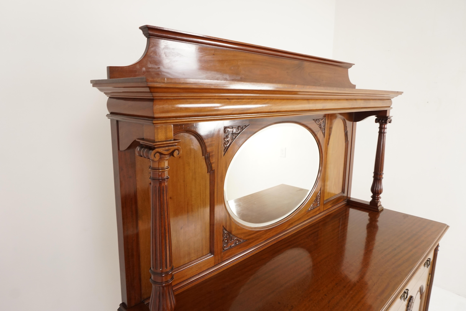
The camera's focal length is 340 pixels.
Input: Using depth, how far is the mirror frame at column 302, row 203 from the fluted column shaft at column 379, row 161? A rough figure will do.
Output: They're about 2ft apart.
Input: What is the distance between the camera and the curved pediment top at column 228, row 62? A rough figure will do.
Output: The depth is 4ft.
Input: Based on this photo, what's the distance between the oval beveled mirror at column 271, row 175 and the curved pediment top at column 228, row 62? A rough figure will do.
Output: Approximately 2ft.
Input: Which of the oval beveled mirror and the fluted column shaft at column 379, row 161 is at the greater distance from the camera?
Output: It's the fluted column shaft.
Input: Is the mirror frame or the spot at column 97, row 53 the nearer one?
Output: Pretty sure it's the spot at column 97, row 53.
Input: The spot at column 253, row 38 — depth? A rough figure will do.
Output: 7ft from the camera.
Input: Give me the depth of the spot at column 11, row 250. A rough figure will do.
Output: Its depth is about 4ft.
